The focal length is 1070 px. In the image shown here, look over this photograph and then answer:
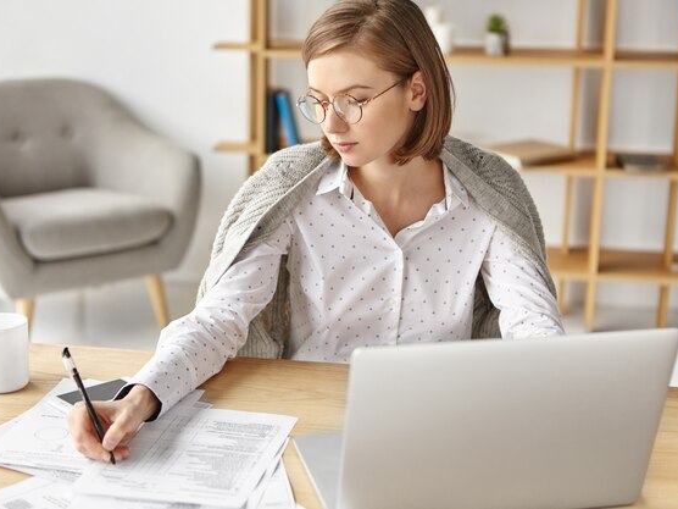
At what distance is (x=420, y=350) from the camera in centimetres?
111

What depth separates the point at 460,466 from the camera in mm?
1162

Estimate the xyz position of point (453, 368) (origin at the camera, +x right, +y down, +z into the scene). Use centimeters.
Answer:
(12, 12, 112)

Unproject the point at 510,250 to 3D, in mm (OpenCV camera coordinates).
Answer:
(287, -6, 1794)

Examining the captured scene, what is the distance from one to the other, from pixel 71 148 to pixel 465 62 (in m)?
1.42

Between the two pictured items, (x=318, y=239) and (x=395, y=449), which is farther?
(x=318, y=239)

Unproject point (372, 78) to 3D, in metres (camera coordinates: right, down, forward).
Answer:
(0.05, -0.27, 1.62)

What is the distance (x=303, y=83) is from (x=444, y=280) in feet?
7.51

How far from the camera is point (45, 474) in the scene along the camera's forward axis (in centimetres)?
127

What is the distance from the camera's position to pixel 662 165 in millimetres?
3601

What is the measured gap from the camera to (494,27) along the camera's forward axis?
363 centimetres

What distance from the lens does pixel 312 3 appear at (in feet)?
12.8

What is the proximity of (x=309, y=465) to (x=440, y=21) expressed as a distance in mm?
2577

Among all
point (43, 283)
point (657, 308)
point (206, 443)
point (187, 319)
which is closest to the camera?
point (206, 443)

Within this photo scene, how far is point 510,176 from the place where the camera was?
1.84 metres

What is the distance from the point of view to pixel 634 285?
4052 millimetres

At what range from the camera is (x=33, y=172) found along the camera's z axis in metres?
3.72

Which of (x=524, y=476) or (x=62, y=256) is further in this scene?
(x=62, y=256)

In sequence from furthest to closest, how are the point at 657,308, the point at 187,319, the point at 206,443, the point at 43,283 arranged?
the point at 657,308 > the point at 43,283 > the point at 187,319 > the point at 206,443

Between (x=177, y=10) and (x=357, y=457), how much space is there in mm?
3143

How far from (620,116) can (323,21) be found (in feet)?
8.12

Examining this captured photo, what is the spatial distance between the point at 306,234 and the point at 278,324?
0.17 metres

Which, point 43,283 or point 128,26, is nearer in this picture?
point 43,283
